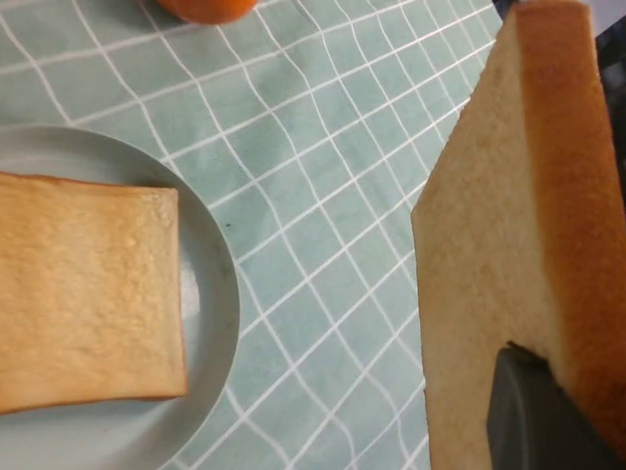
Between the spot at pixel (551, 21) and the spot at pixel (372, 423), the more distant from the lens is the spot at pixel (372, 423).
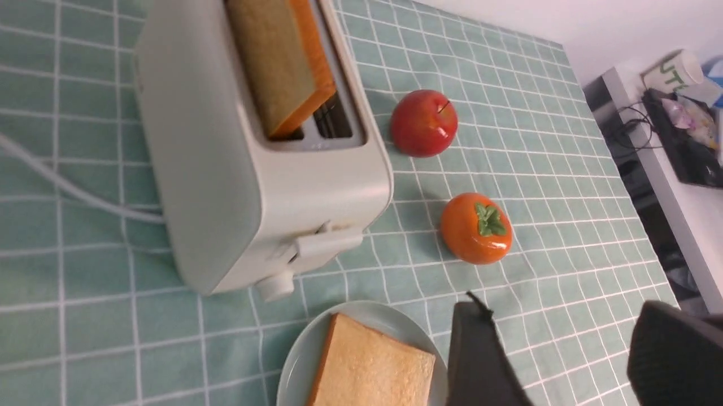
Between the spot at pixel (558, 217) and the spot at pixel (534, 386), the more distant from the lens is the spot at pixel (558, 217).
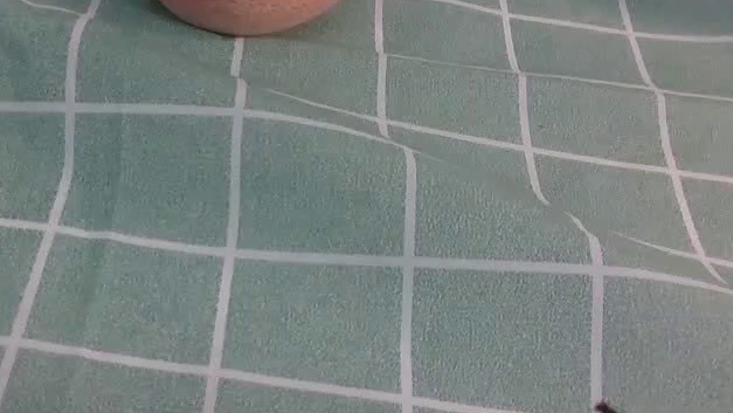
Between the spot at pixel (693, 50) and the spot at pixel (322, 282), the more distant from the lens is the spot at pixel (693, 50).
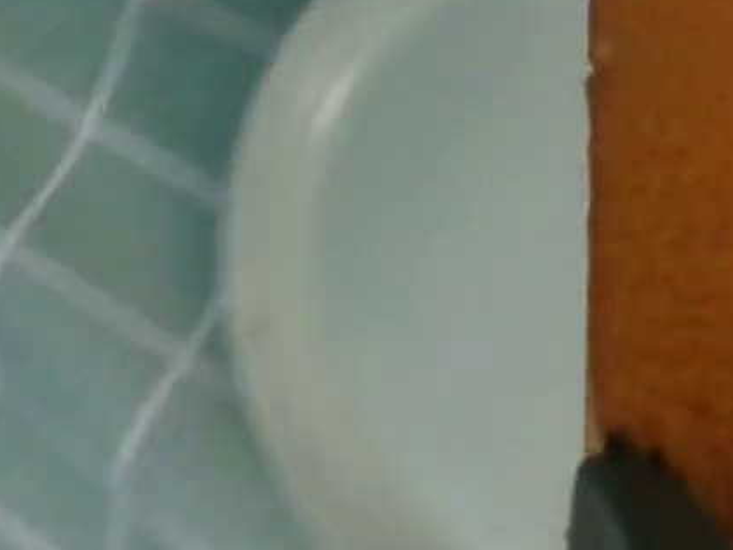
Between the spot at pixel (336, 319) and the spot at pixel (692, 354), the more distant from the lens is the spot at pixel (336, 319).
